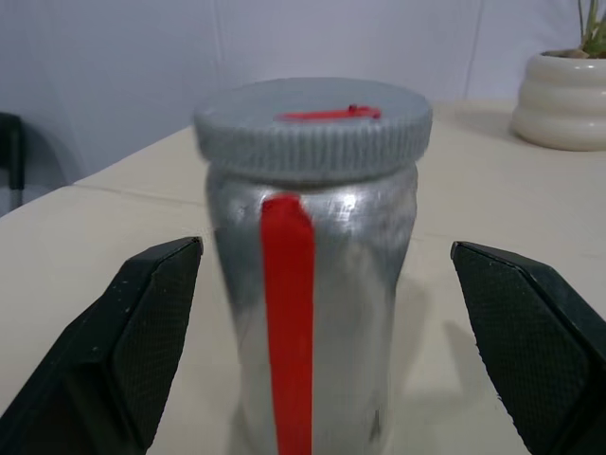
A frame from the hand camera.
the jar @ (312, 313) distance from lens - 3 in.
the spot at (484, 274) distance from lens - 3 in.
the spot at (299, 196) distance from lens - 3 in.
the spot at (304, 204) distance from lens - 3 in.
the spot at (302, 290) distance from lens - 3 in.
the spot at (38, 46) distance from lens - 30 in.
